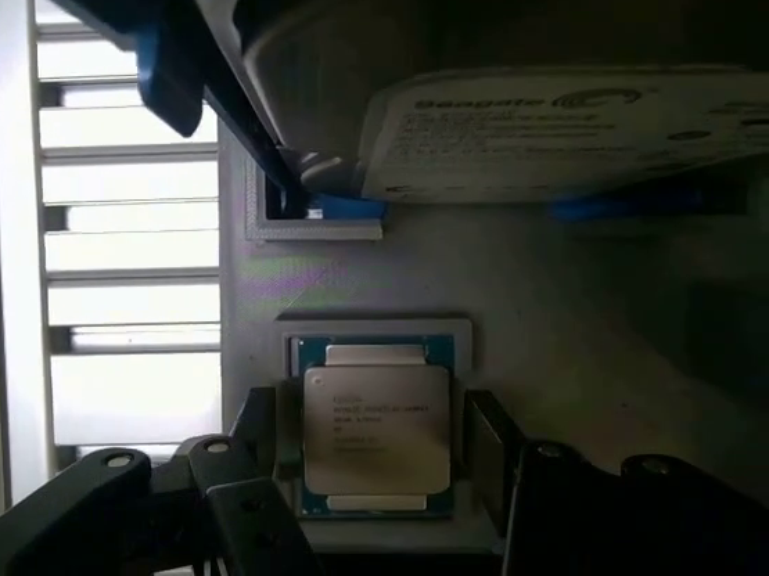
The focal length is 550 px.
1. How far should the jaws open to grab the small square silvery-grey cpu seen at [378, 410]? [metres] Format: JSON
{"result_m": 0.041}
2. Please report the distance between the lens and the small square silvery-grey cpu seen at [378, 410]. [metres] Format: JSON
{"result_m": 0.155}
